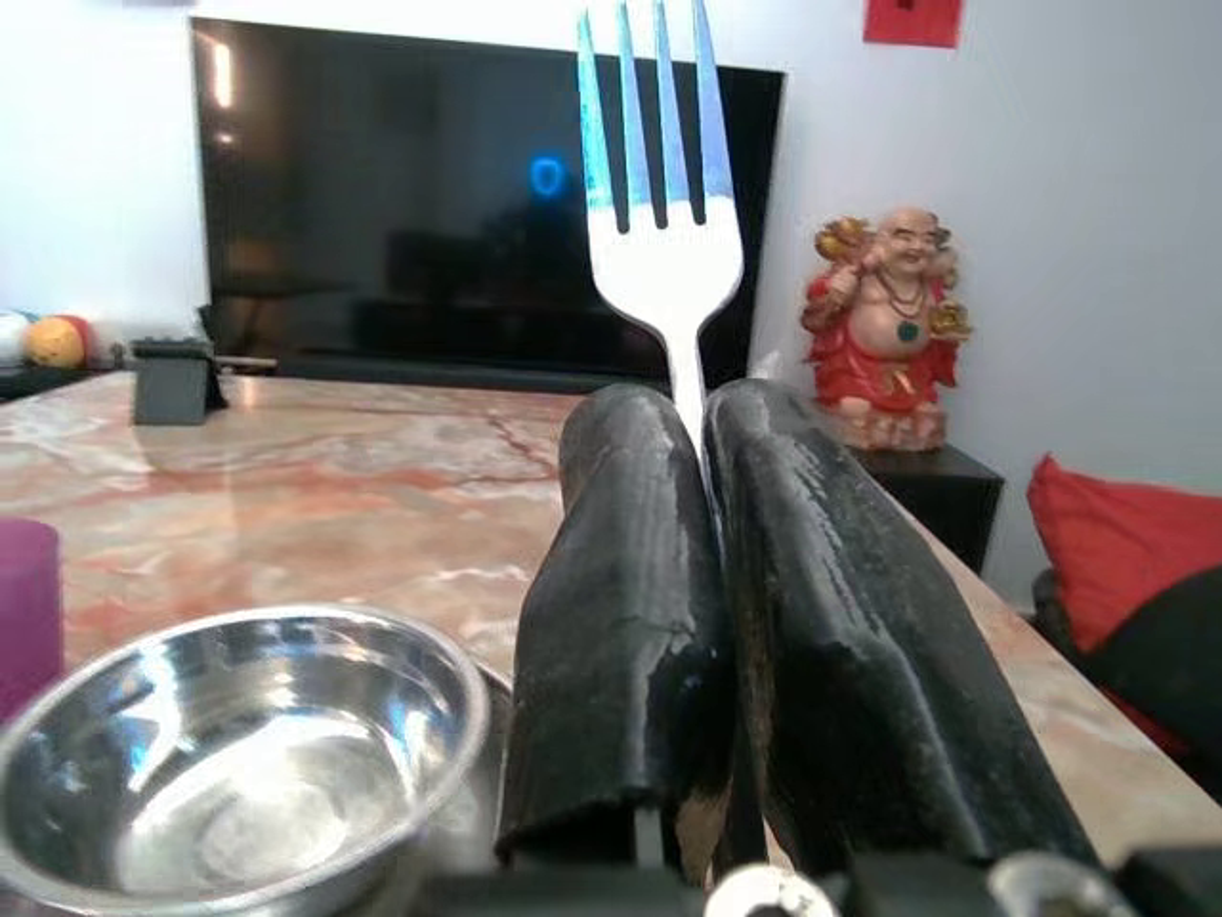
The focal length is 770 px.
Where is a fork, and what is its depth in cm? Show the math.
Position in the image: (669, 277)
Edge pixels: (591, 242), (737, 227)
Size in the image = sqrt((737 - 591)^2 + (242 - 227)^2) = 147 px
Actual size ≈ 2.3 cm
Distance = focal length * actual size / size in the image = 770 * 2.3 / 147 = 12.0 cm
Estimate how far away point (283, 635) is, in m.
0.31
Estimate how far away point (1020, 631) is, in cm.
48.2
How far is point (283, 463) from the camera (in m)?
0.67
